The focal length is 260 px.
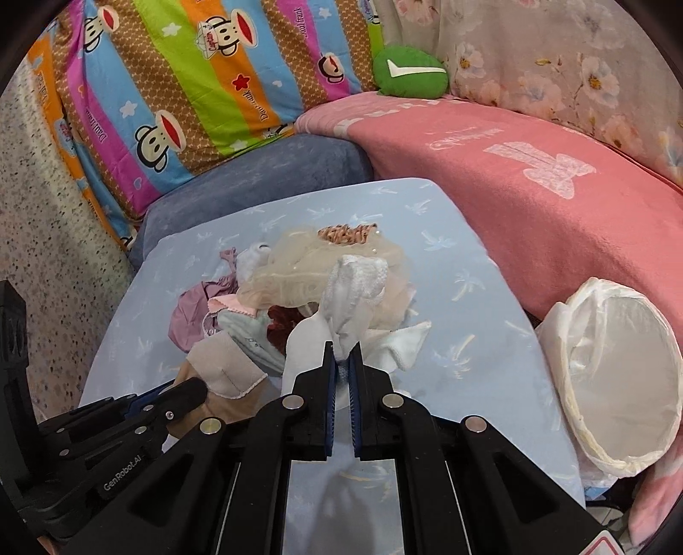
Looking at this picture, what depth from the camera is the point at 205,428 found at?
0.209ft

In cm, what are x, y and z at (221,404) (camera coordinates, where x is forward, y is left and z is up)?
(14.9, 8.0, -7.7)

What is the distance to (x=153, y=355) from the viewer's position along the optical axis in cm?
29.7

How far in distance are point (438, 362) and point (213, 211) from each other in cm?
62.4

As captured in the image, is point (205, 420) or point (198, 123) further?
point (198, 123)

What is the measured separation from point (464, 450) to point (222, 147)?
107.3cm

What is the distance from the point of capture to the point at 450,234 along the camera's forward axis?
34.8cm

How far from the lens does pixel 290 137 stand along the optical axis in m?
0.931

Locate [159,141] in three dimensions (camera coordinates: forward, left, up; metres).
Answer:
(0.646, 0.638, 0.505)

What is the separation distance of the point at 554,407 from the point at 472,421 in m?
0.191

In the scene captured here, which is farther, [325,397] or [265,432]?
[325,397]

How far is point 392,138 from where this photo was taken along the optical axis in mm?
577

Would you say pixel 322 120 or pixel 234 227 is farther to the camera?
pixel 322 120

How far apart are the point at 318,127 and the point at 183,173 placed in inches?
20.97

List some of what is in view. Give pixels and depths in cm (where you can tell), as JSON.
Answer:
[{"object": "grey-blue cushion", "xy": [256, 184], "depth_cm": 65.5}, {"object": "white sock", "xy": [354, 299], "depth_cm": 12.8}, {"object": "striped monkey-print pillow", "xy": [192, 86], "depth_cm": 58.5}, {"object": "white bag-lined bin", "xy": [619, 384]}, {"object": "green plush", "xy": [410, 73], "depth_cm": 86.8}, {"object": "pink blanket", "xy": [534, 179], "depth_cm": 33.8}]

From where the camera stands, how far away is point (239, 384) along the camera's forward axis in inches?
6.22

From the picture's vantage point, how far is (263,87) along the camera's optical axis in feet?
2.445

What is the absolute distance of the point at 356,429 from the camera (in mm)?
74
